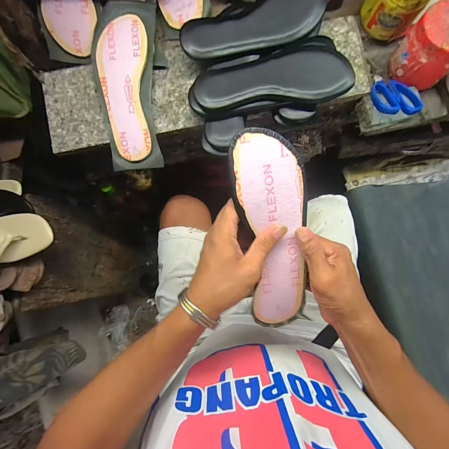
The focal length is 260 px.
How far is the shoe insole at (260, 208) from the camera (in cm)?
32.2
